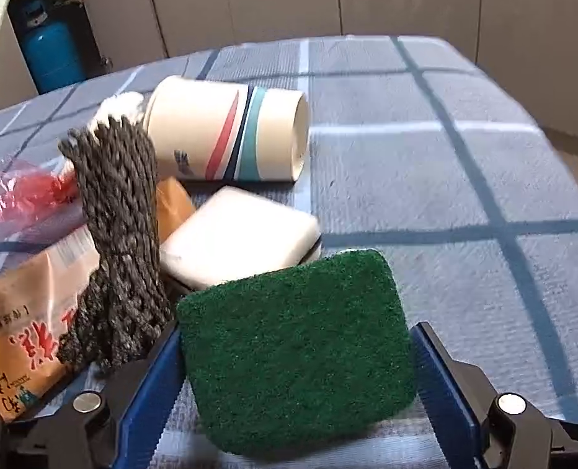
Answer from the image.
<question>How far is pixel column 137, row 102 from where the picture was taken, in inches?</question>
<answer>approx. 12 in</answer>
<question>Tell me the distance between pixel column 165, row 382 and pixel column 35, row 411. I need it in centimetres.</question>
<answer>approx. 11 cm</answer>
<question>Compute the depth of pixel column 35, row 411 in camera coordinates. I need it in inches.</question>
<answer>approx. 5 in</answer>
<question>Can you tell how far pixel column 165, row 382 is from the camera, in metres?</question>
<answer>approx. 0.09 m</answer>
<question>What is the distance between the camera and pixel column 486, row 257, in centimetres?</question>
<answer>approx. 17 cm</answer>
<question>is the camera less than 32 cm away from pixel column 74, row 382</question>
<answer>yes</answer>
